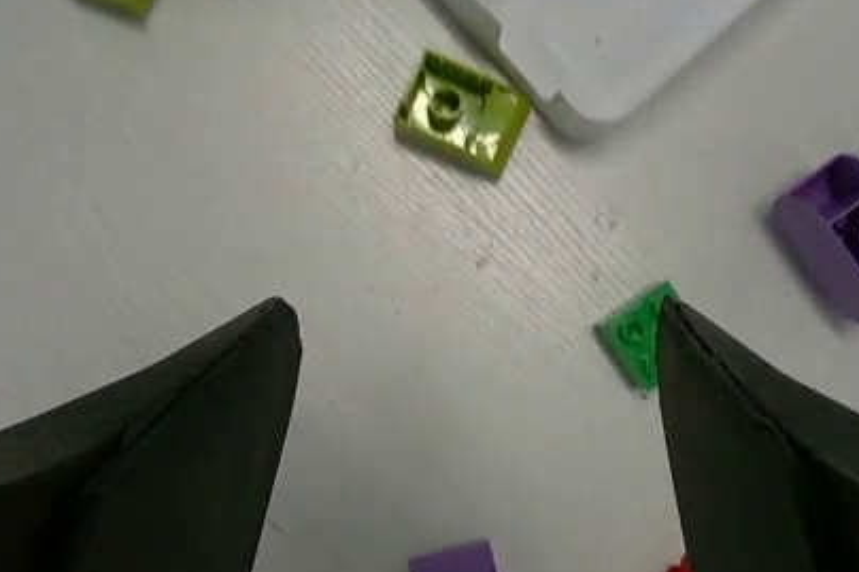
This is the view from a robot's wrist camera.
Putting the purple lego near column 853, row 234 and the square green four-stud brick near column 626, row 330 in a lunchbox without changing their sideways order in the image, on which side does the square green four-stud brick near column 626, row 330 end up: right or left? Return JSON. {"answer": "left"}
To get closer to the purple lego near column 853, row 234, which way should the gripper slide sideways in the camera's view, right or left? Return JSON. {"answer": "right"}
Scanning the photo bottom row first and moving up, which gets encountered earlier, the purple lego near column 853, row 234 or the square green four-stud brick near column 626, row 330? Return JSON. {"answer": "the square green four-stud brick"}
